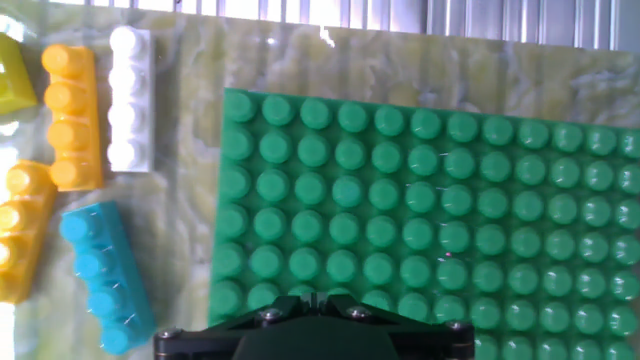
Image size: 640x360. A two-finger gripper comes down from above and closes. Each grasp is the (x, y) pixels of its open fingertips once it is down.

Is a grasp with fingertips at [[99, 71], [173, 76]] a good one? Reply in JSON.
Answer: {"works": true}

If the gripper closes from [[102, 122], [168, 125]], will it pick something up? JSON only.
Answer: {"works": true}

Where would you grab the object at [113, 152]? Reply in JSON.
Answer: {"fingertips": [[107, 101], [165, 103]]}

